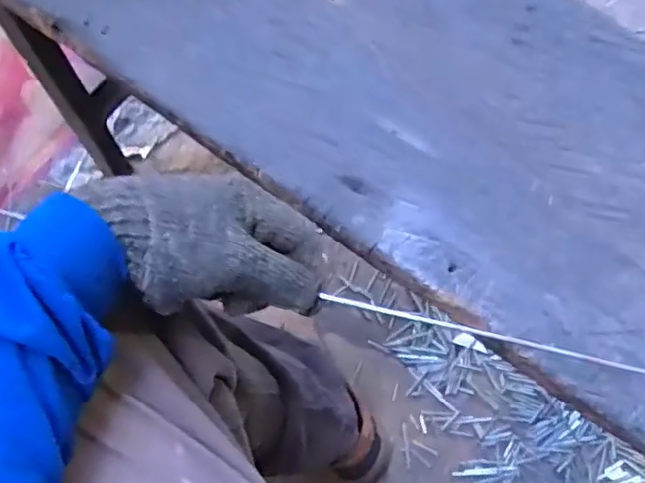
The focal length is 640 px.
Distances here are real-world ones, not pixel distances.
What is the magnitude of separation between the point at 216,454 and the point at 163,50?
0.906 feet

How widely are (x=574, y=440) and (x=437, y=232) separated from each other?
0.46 metres

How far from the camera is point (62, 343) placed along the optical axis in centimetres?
30.1

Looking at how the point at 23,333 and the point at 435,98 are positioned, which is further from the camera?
the point at 435,98

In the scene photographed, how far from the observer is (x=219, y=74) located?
45.4 centimetres

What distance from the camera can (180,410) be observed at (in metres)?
0.37

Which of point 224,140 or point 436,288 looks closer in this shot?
point 436,288

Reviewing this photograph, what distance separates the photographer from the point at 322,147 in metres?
0.43

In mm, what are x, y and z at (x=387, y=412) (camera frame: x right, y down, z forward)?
(82, 208, 771)

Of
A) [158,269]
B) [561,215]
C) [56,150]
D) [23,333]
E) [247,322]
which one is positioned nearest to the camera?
[23,333]

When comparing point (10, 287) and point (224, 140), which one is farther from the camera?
point (224, 140)

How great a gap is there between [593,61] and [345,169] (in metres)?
0.20

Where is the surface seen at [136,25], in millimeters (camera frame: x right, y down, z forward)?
(-130, -154, 476)

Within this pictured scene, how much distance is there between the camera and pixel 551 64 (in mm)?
448

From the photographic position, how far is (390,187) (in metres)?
0.43

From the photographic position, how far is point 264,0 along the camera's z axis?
1.568ft

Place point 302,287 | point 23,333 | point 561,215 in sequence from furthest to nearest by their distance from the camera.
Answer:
point 561,215, point 302,287, point 23,333

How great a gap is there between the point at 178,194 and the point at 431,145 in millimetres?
181

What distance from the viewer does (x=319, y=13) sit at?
474mm

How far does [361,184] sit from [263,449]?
0.800ft

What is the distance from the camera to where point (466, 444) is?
0.75 m

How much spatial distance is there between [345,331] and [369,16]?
0.44 m

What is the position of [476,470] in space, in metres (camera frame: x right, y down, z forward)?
(0.184, 0.272, 0.742)
